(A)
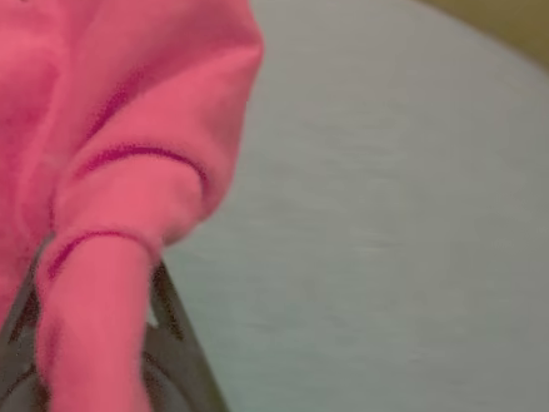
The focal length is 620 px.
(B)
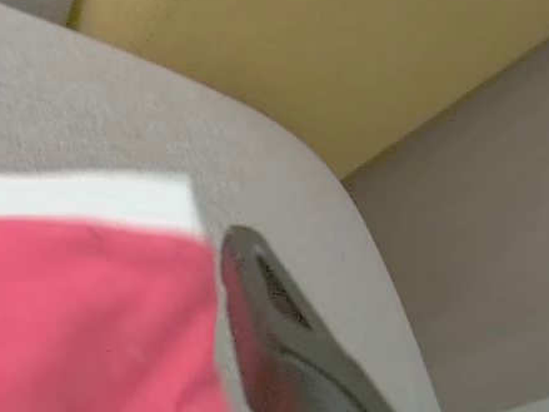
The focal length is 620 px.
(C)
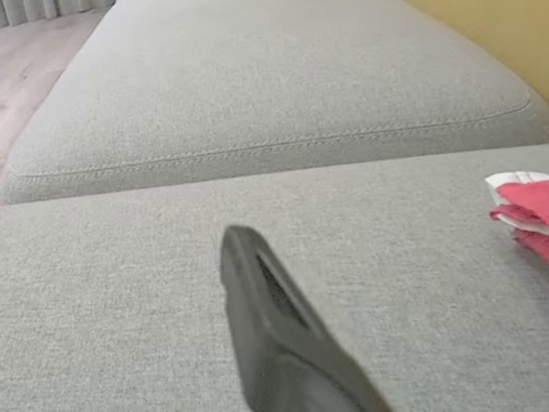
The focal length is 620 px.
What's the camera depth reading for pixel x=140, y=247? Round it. 0.35 m
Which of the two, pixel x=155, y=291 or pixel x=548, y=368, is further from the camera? pixel x=155, y=291
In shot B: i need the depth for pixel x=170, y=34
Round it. 0.44 m
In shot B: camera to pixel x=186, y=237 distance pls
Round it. 0.26 m
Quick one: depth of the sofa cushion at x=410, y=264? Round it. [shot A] 0.24 m
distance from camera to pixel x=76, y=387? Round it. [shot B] 0.19 m
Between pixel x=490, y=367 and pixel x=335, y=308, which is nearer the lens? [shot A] pixel x=335, y=308
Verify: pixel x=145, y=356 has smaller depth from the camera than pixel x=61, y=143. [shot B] yes
